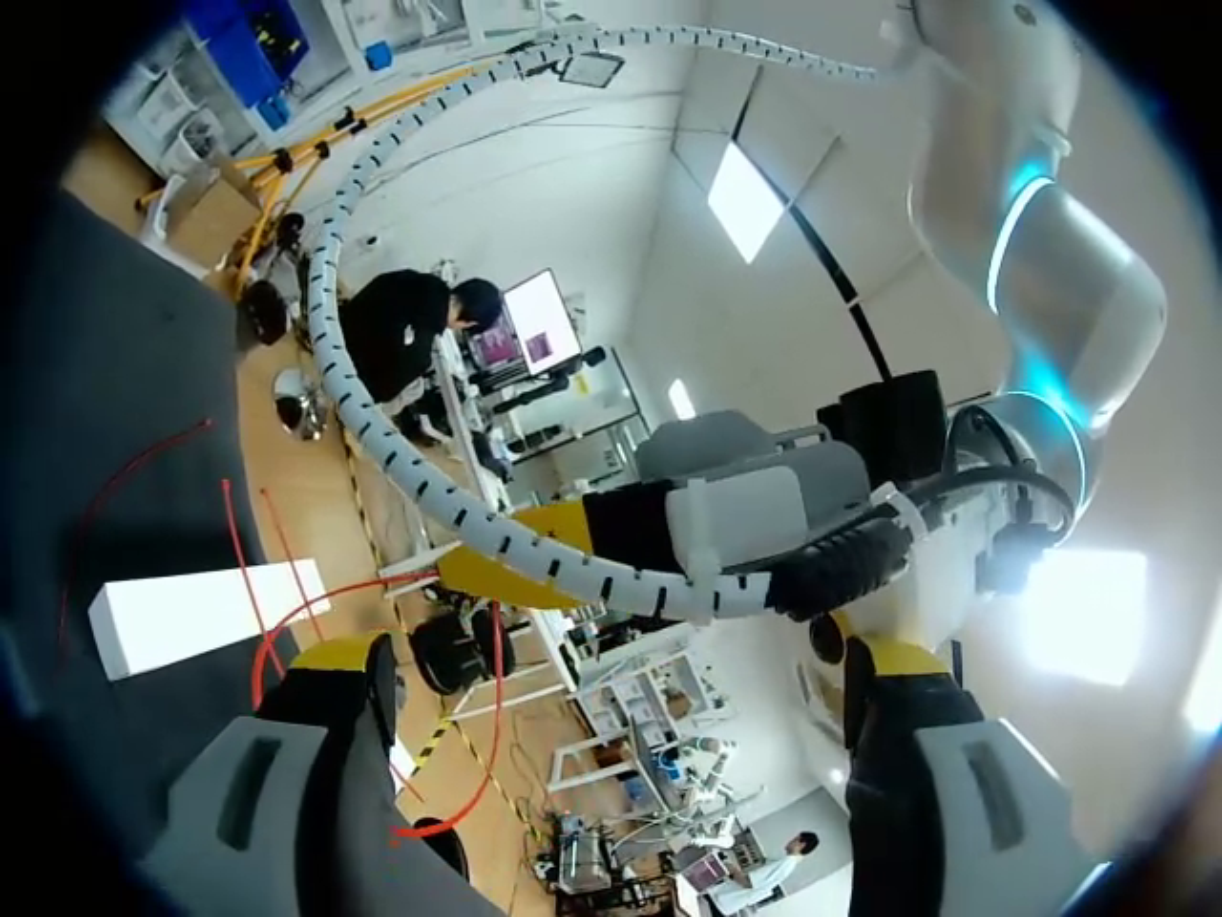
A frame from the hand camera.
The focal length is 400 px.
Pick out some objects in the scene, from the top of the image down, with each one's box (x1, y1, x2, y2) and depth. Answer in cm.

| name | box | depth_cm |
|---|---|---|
| computer monitor | [504, 269, 580, 376] | 229.9 |
| computer monitor | [470, 313, 521, 371] | 233.2 |
| white table | [380, 344, 498, 598] | 175.5 |
| white table | [449, 609, 579, 720] | 180.2 |
| white table | [548, 722, 682, 814] | 228.8 |
| white rectangular box | [390, 736, 416, 797] | 31.3 |

